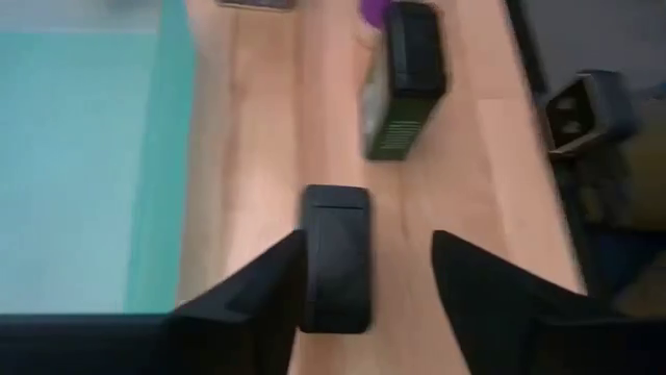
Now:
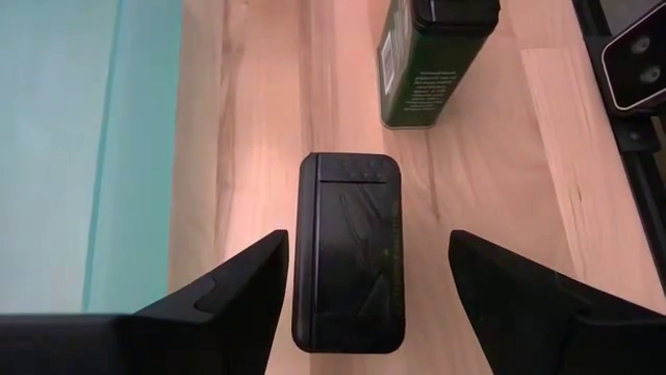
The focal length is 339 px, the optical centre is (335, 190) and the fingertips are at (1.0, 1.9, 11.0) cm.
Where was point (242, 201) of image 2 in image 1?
[245, 219]
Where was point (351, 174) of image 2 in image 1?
[337, 201]
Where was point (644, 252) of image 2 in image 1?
[575, 268]
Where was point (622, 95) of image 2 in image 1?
[556, 140]
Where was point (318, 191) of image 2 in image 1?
[312, 213]
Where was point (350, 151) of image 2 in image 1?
[336, 183]
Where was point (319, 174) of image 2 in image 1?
[314, 201]
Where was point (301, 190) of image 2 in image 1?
[298, 211]
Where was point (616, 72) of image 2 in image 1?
[552, 122]
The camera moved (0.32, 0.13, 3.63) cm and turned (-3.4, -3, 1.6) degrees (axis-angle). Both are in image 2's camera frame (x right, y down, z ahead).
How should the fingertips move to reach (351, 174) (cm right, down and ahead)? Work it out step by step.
Same point in image 1: (337, 201)
Lens distortion: small
With the camera's turn undone = (337, 201) rotated by (3.4, 3, -1.6) degrees = (355, 181)
Parallax in y = 181 − 174 = 7 px, too small to triangulate
Depth ≈ 10.1 cm
Right of the camera = (x − centre x) × depth ÷ focal length = (351 − 335) × 10.1 ÷ 339 = 0.5 cm
Down from the camera = (y − centre y) × depth ÷ focal length = (174 − 190) × 10.1 ÷ 339 = -0.5 cm
Offset = (right, down, depth) − fingertips = (0.5, -0.5, 10.1) − (1.0, 1.9, 11.0) = (-0.5, -2.4, -0.9) cm
Between the fingers? no
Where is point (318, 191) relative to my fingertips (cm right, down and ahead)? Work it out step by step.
Same point in image 1: (312, 213)
Lens distortion: small
With the camera's turn undone = (312, 213) rotated by (3.4, 3, -1.6) degrees = (330, 193)
Parallax in x = 330 − 318 = 12 px
Pixels from centre = 330 − 335 = -5 px
Depth = (focal length × move right − pixels from centre × move ahead) ÷ parallax = (339 × 0.32 − (-5) × 3.63) ÷ 12 = (108.48 − (-18.15)) ÷ 12 = 126.63 ÷ 12 = 10.6 cm
Right of the camera = (x − centre x) × depth ÷ focal length = (318 − 335) × 10.6 ÷ 339 = -0.5 cm
Down from the camera = (y − centre y) × depth ÷ focal length = (191 − 190) × 10.6 ÷ 339 = 0.0 cm
Offset = (right, down, depth) − fingertips = (-0.5, 0.0, 10.6) − (1.0, 1.9, 11.0) = (-1.5, -1.9, -0.4) cm
Between the fingers? no
